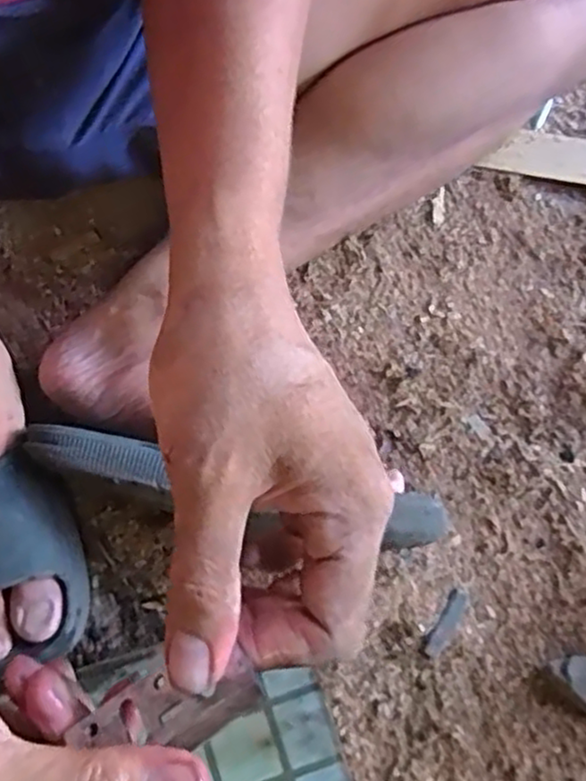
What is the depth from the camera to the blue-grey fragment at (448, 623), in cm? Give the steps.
Edges: (466, 591), (427, 657)
Actual size across the line of sight ≈ 5.2 cm
Apparent size = √((466 - 427)² + (657 - 591)²) = 77 px
Focal length ≈ 710 px
Depth = focal length × actual size / apparent size = 710 × 5.2 / 77 = 47.9 cm
